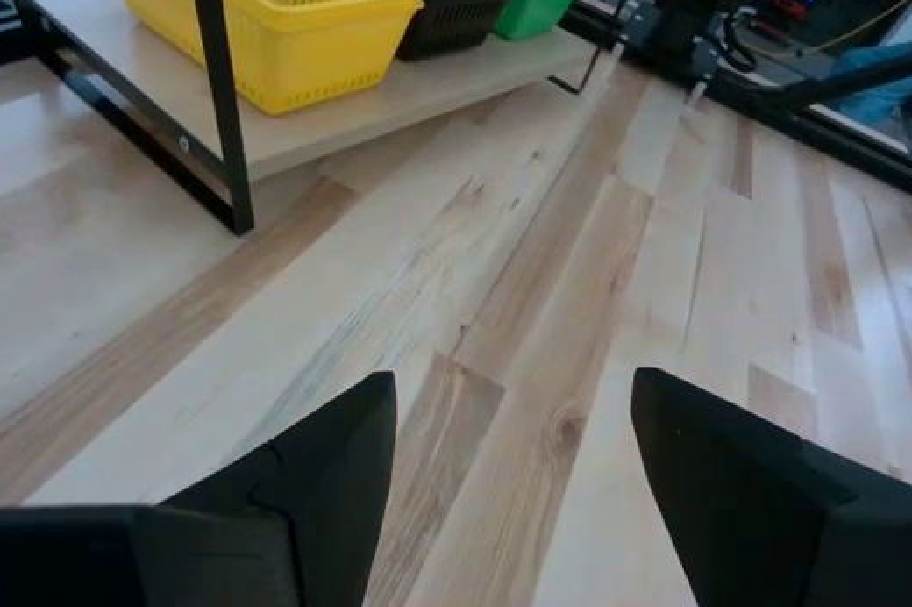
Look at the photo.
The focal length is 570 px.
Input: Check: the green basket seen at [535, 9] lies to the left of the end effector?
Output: no
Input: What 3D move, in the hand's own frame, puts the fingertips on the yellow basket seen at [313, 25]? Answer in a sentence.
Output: It's 8.2cm left, 8.5cm up and 20.3cm forward.
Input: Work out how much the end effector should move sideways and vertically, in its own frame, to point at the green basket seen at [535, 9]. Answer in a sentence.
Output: It's 5.0cm right and 12.0cm up in the gripper's frame.
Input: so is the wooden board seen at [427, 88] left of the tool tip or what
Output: yes
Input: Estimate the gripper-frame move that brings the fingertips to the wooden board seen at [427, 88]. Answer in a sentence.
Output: Measured from the fingertips in the gripper's own frame, the wooden board seen at [427, 88] lies 3.5cm left, 5.7cm up and 31.1cm forward.
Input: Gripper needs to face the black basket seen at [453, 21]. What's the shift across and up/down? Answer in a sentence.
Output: You'd go 1.7cm left and 10.1cm up.
